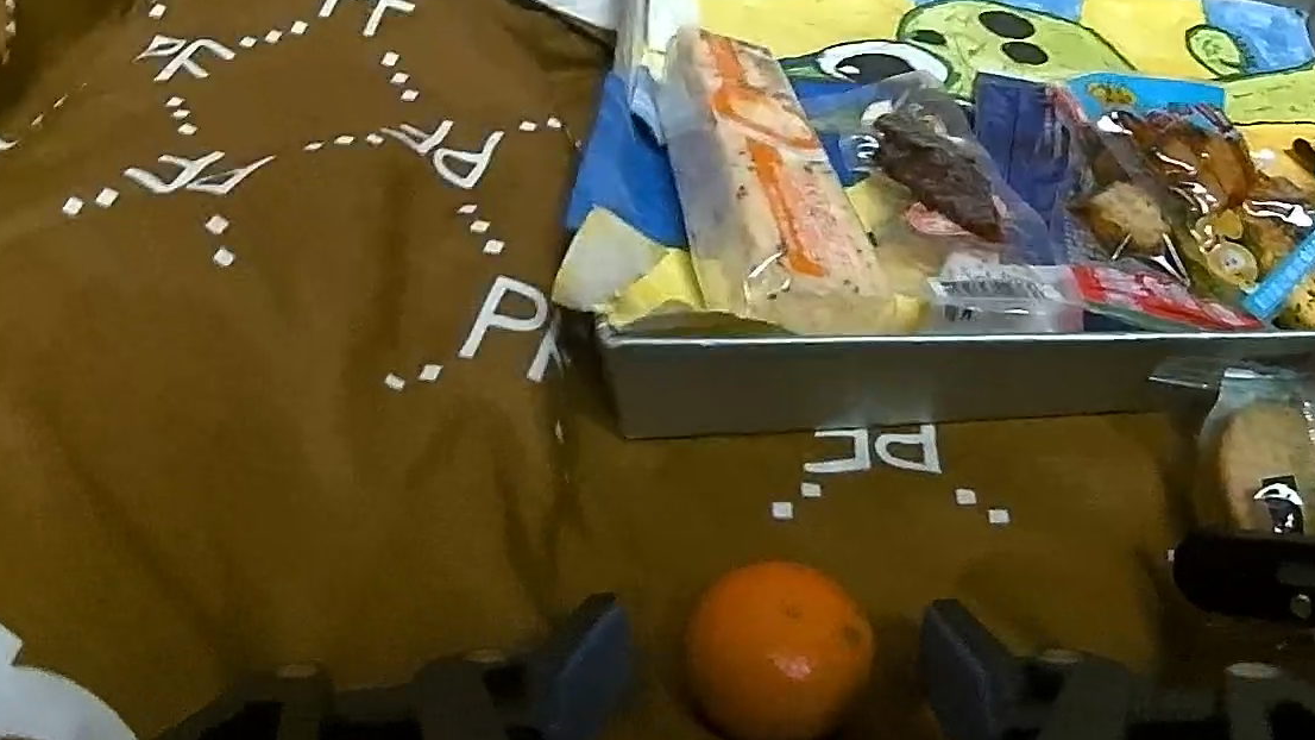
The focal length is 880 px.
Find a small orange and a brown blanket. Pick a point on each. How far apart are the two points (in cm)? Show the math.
Small orange: at (780, 669), depth ≈ 14.3 cm
Brown blanket: at (174, 294), depth ≈ 15.4 cm
Difference in the image plane ≈ 14.4 cm
Depth difference = 15.4 − 14.3 = 1.1 cm
Distance = √(difference in the image plane² + depth difference²) = √(14.4² + 1.1²) = 14.4 cm
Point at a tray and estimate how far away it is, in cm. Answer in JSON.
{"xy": [887, 389], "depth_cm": 20.5}
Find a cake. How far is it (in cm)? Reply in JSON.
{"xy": [1273, 455], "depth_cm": 18.3}
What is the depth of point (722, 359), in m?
0.192
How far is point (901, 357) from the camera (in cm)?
19.7
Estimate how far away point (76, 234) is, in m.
0.150
